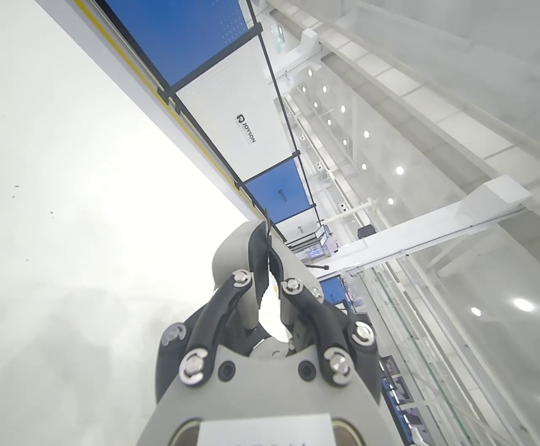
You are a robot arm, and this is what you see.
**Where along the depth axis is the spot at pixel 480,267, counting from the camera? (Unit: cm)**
349.8 cm

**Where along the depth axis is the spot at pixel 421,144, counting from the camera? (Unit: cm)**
402.2 cm

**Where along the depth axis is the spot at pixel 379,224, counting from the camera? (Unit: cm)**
535.6 cm

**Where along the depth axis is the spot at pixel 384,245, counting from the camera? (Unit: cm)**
346.5 cm

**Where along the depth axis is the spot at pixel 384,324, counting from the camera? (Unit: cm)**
508.4 cm

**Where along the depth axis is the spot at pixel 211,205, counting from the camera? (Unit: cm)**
50.0 cm

